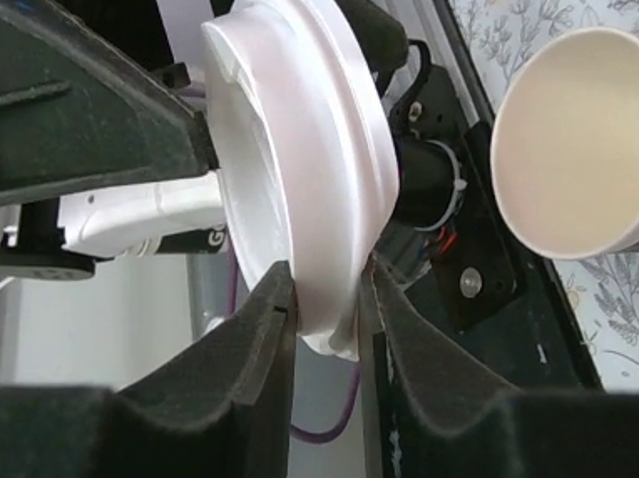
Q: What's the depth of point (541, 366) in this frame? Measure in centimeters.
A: Its depth is about 39.4 centimetres.
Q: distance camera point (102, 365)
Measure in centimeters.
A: The camera is 225.8 centimetres from point (102, 365).
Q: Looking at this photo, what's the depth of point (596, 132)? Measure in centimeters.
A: Looks like 27.2 centimetres.
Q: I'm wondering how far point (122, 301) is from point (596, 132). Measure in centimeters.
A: They're about 228.3 centimetres apart.
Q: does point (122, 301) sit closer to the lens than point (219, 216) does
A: no
